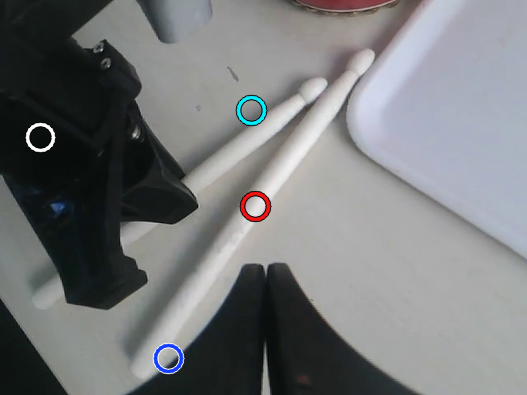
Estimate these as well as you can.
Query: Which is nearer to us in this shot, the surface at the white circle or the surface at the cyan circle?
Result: Pretty sure it's the surface at the white circle.
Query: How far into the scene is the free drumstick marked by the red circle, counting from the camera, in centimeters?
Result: Close to 24.6 centimetres.
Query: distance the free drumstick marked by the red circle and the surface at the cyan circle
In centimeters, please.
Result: Straight line: 6.4 centimetres.
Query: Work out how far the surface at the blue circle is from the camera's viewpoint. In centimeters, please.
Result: Roughly 24.1 centimetres from the viewpoint.
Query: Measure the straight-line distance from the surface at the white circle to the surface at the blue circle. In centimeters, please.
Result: My estimate is 15.4 centimetres.
